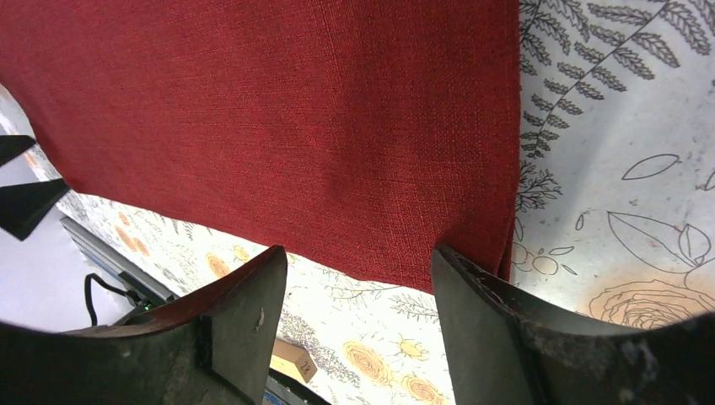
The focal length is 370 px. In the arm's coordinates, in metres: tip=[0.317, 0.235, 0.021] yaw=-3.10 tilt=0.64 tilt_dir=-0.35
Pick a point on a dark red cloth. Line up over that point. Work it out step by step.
Dark red cloth: at (301, 122)
Going straight down, the gripper lands at: (379, 230)
Error right in the picture ≈ -0.040 m
Error up in the picture ≈ 0.040 m
Picture right, in the arm's axes = (cos(yaw), sin(yaw)) = (cos(-3.10), sin(-3.10)) = (-0.999, -0.042)
Picture up, in the arm's axes = (-sin(yaw), cos(yaw)) = (0.042, -0.999)
Move = error right · picture right + error up · picture up = -0.040 · (-0.999, -0.042) + 0.040 · (0.042, -0.999) = (0.042, -0.038) m
Goal = tip + move = (0.317, 0.235) + (0.042, -0.038) = (0.359, 0.197) m
Distance to move = √(0.042² + (-0.038)²) = 0.057 m
Lined up before moving (within 0.02 m)? 0.057 ≥ 0.02, so no
